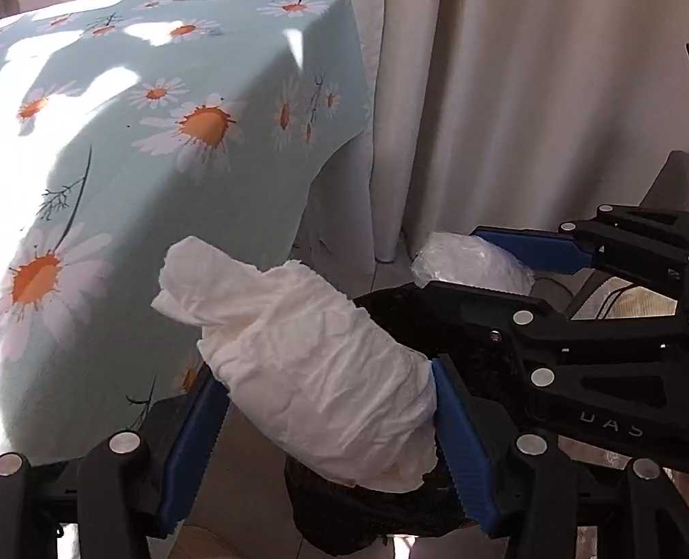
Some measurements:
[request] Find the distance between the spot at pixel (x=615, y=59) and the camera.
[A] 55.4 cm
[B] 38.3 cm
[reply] [A] 55.4 cm
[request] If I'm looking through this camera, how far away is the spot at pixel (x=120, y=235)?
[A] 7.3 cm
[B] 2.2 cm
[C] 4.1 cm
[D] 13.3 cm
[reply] [D] 13.3 cm
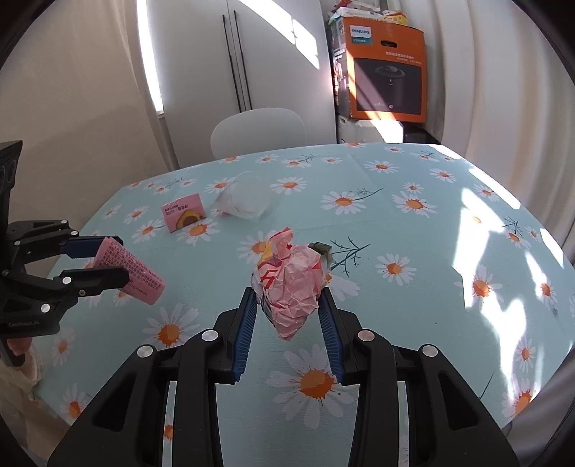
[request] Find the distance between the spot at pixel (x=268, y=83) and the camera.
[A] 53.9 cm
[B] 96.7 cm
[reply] [B] 96.7 cm
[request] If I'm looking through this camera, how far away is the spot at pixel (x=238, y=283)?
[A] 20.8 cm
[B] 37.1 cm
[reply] [A] 20.8 cm
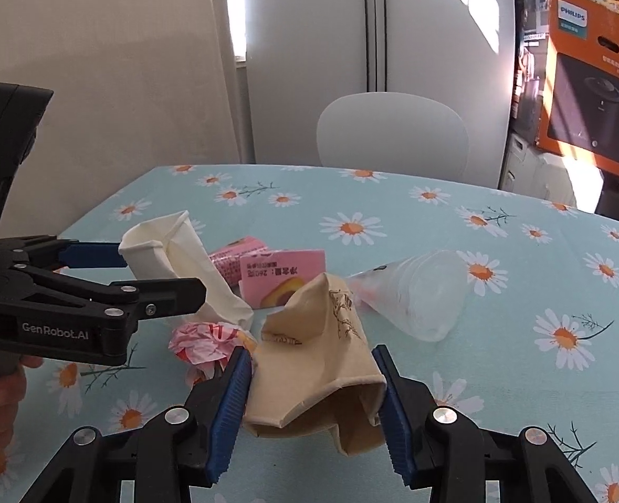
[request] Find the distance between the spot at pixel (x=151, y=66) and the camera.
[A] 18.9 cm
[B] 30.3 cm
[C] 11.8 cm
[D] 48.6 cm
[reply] [D] 48.6 cm
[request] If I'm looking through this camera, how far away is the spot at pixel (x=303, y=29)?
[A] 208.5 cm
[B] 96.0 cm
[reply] [B] 96.0 cm
